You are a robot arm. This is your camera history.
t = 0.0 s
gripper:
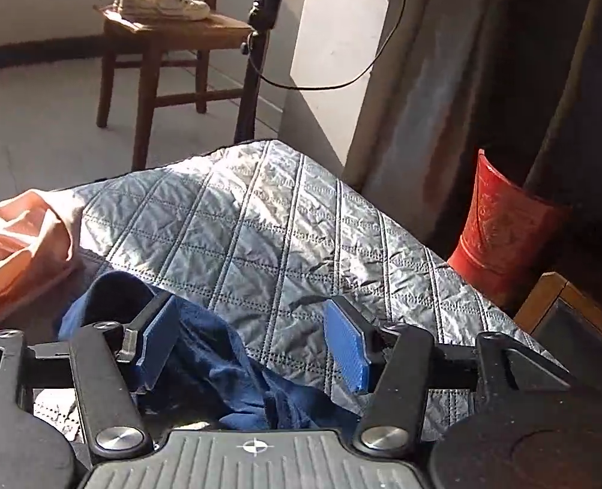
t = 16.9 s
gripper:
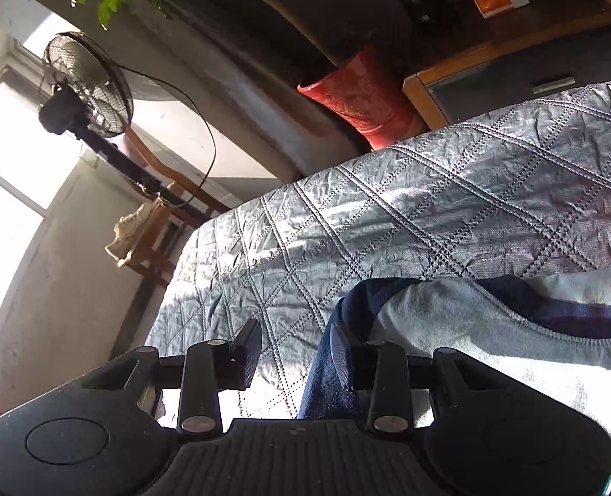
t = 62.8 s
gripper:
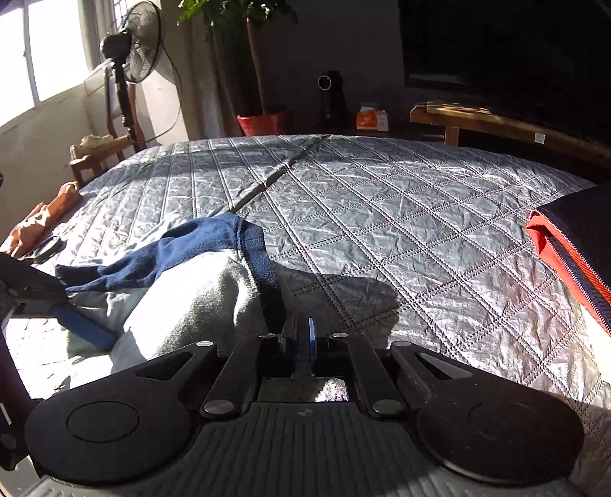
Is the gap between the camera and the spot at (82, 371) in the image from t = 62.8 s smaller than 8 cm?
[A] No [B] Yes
A
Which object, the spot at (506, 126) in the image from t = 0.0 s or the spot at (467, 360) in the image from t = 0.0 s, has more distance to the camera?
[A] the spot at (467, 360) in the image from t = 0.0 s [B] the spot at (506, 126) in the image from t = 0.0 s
B
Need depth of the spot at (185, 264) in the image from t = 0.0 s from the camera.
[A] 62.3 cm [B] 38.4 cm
B
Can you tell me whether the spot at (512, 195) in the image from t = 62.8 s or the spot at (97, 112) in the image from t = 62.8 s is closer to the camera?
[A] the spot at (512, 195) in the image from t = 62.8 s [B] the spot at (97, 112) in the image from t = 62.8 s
A
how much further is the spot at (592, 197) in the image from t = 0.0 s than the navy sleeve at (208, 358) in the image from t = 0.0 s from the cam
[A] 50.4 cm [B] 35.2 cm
A
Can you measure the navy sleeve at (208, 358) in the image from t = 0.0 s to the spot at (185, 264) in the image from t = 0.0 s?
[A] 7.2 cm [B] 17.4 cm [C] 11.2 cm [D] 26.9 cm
C
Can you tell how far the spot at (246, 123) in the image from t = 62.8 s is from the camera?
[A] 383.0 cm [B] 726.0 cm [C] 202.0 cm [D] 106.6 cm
D
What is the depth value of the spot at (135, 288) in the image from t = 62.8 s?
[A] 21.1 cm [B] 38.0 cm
A
